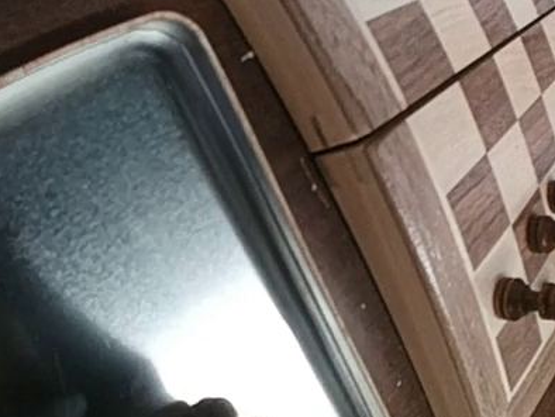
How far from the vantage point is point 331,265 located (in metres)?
0.15

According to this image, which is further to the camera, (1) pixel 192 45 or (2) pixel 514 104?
(2) pixel 514 104

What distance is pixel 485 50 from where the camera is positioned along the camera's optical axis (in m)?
0.16

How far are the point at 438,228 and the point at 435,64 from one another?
0.05 meters

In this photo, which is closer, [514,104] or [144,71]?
[144,71]

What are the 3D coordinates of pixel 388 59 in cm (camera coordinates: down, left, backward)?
(-4.4, -3.2, -13.2)

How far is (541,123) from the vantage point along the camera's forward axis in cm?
18.4

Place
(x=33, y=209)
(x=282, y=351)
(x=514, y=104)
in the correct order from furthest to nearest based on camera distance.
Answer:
(x=514, y=104) > (x=282, y=351) > (x=33, y=209)

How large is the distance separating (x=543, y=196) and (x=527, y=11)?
86 mm

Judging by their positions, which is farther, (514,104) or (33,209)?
(514,104)

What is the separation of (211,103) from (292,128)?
0.103ft

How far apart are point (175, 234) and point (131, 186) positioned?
17 mm

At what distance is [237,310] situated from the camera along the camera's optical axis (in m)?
0.13

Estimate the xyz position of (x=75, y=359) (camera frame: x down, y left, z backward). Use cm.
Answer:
(3.6, 4.9, -10.4)

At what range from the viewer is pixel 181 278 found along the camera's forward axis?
0.12m

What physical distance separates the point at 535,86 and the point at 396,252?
0.11m

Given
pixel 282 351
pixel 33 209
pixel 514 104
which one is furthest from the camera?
pixel 514 104

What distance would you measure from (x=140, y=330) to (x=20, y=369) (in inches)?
1.27

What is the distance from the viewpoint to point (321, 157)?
143mm

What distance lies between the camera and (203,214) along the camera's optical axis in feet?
0.41

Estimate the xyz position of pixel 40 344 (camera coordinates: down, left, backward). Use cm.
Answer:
(3.1, 5.7, -10.0)

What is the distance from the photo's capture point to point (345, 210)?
0.15 meters

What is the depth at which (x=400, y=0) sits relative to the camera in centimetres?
13.9
